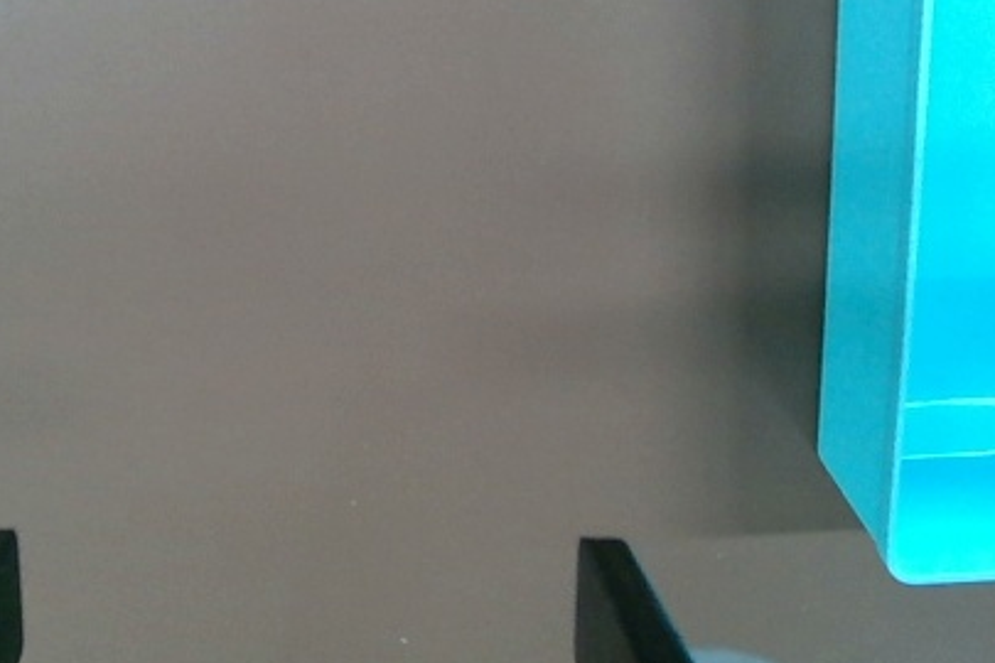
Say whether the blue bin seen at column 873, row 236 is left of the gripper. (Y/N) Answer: N
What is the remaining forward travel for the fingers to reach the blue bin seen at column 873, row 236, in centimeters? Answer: about 29.2 centimeters
